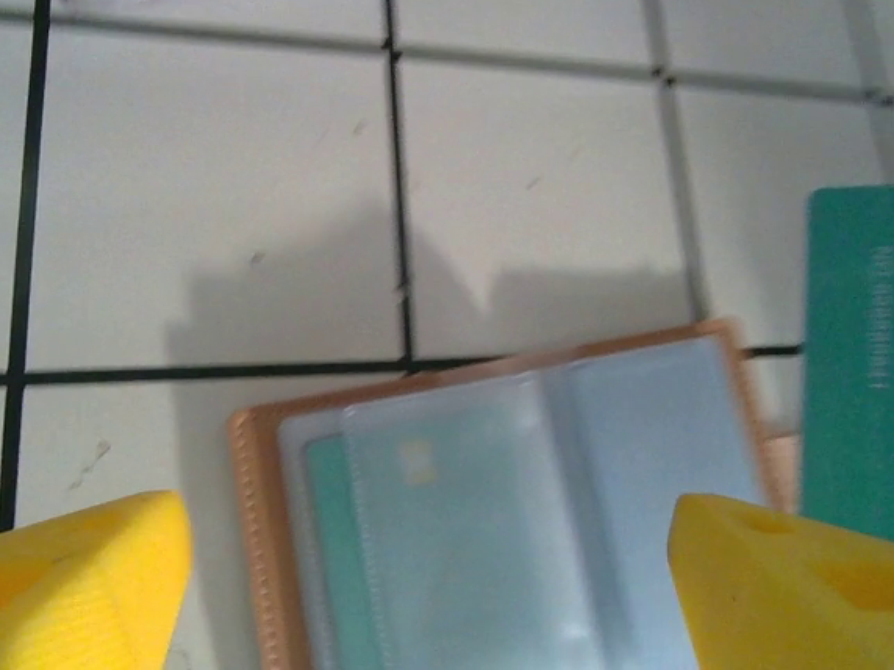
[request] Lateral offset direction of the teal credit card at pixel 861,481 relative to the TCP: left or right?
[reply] The teal credit card at pixel 861,481? right.
